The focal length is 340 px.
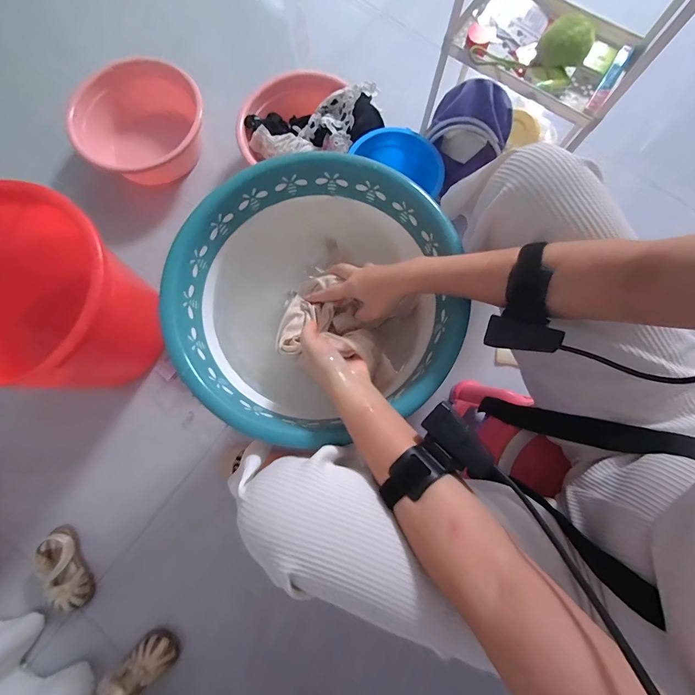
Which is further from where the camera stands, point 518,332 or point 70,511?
point 70,511

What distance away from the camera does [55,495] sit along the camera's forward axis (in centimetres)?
87.1

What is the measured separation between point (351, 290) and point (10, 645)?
892mm

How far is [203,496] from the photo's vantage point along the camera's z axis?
1.17m

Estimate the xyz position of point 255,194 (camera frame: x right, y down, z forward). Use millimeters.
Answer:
(-125, -207, 464)

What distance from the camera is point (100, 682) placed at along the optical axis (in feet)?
1.93

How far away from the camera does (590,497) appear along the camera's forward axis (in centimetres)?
35.9

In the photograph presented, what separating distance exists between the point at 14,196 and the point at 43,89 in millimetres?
1234

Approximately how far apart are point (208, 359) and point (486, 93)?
30.47 inches

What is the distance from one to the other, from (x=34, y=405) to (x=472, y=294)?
45.18 inches

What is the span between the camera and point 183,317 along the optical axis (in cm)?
42.2

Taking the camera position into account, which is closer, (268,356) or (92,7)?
(268,356)

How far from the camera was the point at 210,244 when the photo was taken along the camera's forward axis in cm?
46.0

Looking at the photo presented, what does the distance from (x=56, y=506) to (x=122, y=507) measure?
0.531ft

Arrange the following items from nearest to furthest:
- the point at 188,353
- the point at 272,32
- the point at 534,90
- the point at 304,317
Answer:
1. the point at 188,353
2. the point at 304,317
3. the point at 534,90
4. the point at 272,32

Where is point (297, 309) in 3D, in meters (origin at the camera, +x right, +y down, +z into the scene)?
(-0.072, -0.054, 0.486)

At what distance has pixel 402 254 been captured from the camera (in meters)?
0.51

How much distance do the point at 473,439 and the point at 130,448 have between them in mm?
1140

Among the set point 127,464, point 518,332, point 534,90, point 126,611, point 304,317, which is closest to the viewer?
point 518,332

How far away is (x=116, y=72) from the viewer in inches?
29.84

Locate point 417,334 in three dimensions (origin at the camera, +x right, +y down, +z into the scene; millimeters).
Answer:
(101, -19, 494)

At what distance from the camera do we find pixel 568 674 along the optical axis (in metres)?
0.18

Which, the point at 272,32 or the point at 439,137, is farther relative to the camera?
the point at 272,32
